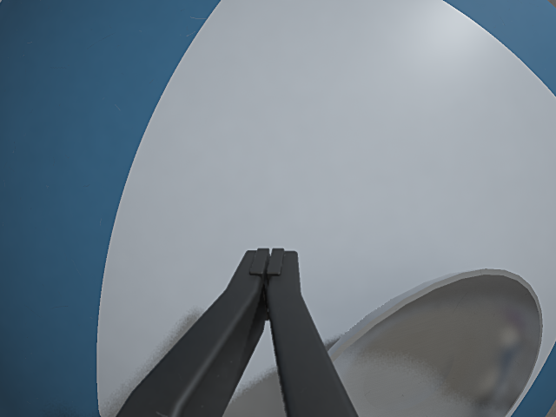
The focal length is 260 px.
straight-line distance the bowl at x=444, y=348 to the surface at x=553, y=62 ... 32.2cm
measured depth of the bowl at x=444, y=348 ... 13.9cm
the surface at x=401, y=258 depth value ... 14.1cm
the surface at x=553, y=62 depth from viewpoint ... 13.3cm
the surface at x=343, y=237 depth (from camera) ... 14.1cm
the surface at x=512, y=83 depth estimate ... 13.5cm
